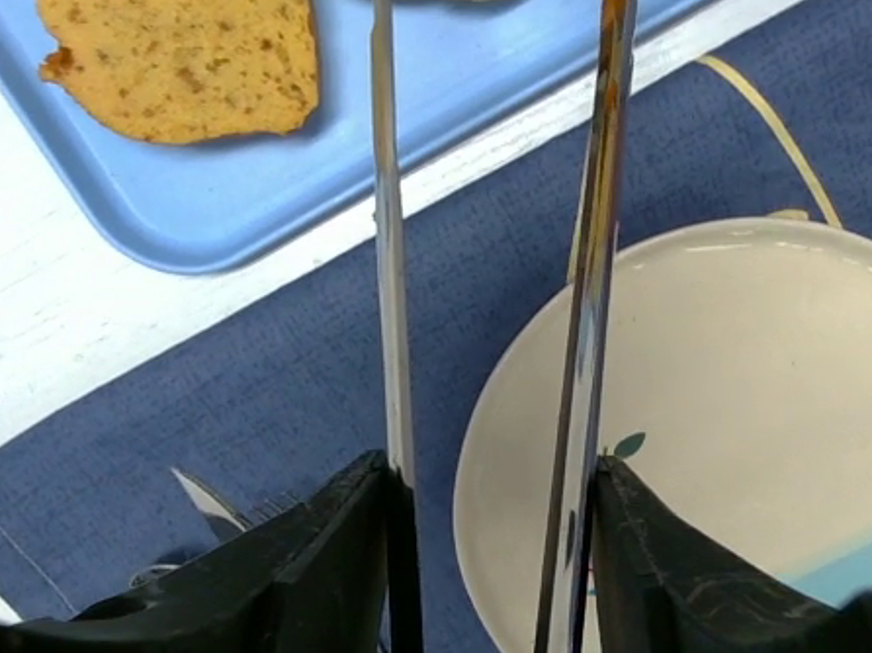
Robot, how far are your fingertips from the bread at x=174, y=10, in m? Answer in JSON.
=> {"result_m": 0.169}
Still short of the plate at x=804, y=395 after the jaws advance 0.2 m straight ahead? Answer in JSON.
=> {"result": false}
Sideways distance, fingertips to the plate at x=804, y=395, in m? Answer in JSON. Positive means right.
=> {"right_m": 0.108}
